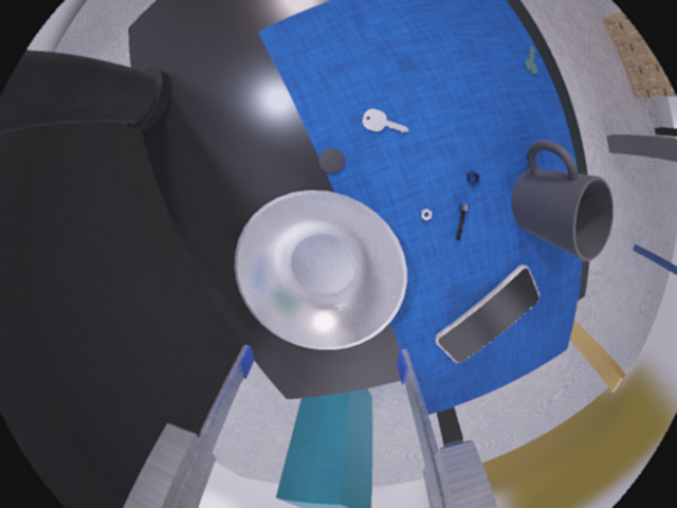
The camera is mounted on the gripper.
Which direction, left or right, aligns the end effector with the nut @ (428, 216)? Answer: Right
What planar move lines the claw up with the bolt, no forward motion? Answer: 13.3 centimetres to the right, 5.8 centimetres up
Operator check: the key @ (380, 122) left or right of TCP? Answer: Right
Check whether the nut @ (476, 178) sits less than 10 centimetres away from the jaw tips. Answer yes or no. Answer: No
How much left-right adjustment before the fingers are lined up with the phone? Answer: 20.3 centimetres to the right
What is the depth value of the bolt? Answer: Approximately 21.4 centimetres
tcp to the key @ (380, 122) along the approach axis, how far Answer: Approximately 12.9 centimetres
